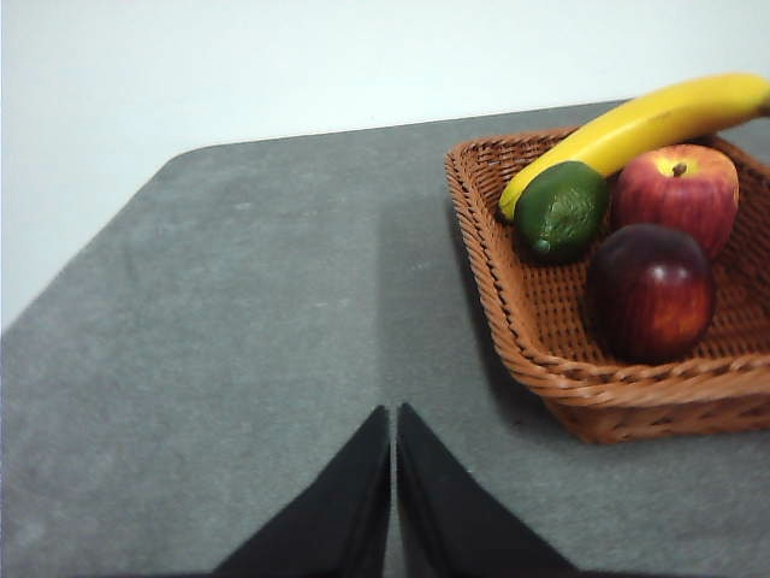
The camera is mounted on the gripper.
If someone who confuses left with right were asked to point at the object on the right here, which would they point at, the red-yellow apple or the small green fruit at x=561, y=208?
=> the small green fruit
As the wrist camera sees it, which direction, left or right, brings the gripper toward contact with the banana?
=> right
Which has fewer pixel columns between it and the image's left edge: the small green fruit at x=561, y=208 or the red-yellow apple?
=> the small green fruit
Suppose the plum gets bumped rightward in the photo. Does that move it toward the centre?
=> no
If the rule is 'grab the banana unless it is farther from the camera than the plum', should the banana be grabbed?
=> no
Which side of the image, left or right, is nearer to the plum?
=> right
